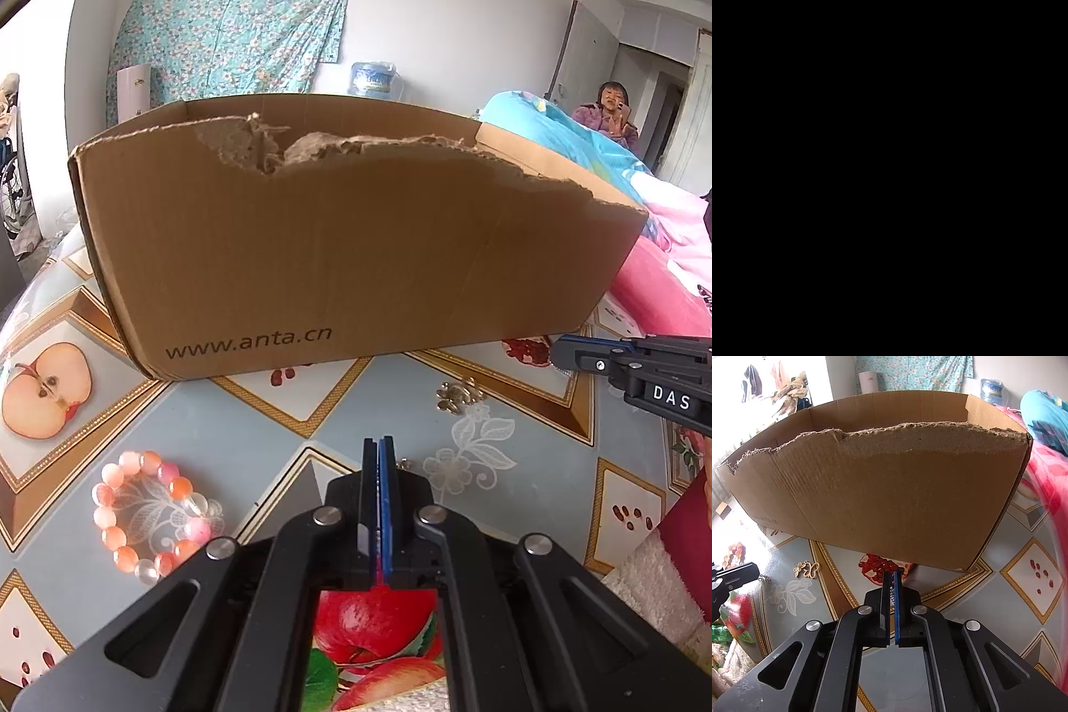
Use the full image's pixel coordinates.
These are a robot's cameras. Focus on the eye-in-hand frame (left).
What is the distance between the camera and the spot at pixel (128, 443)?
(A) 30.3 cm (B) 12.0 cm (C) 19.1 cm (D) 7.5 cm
(B) 12.0 cm
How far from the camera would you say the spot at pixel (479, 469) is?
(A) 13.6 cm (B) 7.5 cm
(A) 13.6 cm
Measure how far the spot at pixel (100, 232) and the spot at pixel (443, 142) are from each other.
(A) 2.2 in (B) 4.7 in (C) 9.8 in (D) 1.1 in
(B) 4.7 in
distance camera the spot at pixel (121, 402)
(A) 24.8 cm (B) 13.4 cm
(B) 13.4 cm
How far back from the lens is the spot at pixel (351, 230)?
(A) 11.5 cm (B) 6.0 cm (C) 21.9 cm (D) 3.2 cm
(A) 11.5 cm
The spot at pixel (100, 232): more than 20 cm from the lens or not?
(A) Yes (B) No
(B) No
